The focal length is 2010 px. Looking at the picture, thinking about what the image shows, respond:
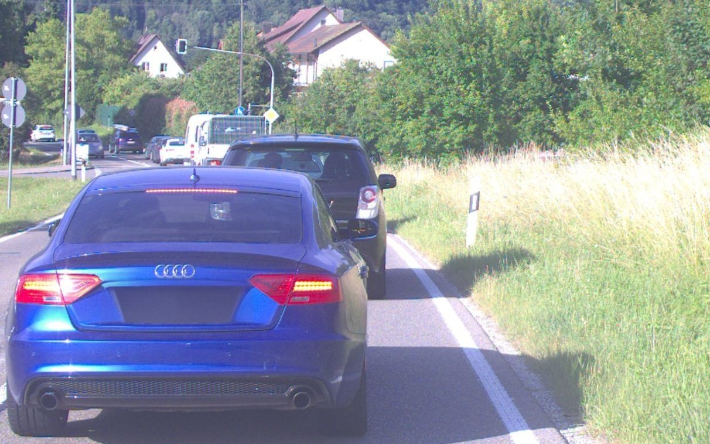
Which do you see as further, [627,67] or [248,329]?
[627,67]

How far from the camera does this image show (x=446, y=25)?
2701 inches

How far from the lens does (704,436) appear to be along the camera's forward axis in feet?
30.6

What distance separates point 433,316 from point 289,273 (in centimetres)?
850

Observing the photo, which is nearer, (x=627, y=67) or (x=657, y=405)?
(x=657, y=405)

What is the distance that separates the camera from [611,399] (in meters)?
11.3

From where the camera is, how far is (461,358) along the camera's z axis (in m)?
14.4

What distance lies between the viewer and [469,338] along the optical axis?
1579 cm

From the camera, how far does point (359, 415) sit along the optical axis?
9763 millimetres

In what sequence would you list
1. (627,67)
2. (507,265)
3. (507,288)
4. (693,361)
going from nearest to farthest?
(693,361), (507,288), (507,265), (627,67)

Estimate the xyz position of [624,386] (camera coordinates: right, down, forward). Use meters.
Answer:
(1.56, 0.95, 11.61)

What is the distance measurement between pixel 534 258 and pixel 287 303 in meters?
12.5

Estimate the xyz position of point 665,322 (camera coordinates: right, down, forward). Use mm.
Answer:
(2350, 756, 15172)

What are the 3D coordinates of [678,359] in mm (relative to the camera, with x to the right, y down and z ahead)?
(1920, 814, 11886)

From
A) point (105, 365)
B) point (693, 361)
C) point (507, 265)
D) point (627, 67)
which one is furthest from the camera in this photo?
point (627, 67)

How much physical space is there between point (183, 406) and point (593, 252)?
1423cm

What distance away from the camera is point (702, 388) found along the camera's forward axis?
35.4ft

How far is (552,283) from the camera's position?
60.9 feet

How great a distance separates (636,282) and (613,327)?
3379mm

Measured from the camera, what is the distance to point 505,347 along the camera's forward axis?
15.2 meters

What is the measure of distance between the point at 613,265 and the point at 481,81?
4693cm

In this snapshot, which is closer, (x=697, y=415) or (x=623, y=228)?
(x=697, y=415)

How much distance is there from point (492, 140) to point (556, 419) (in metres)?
57.9
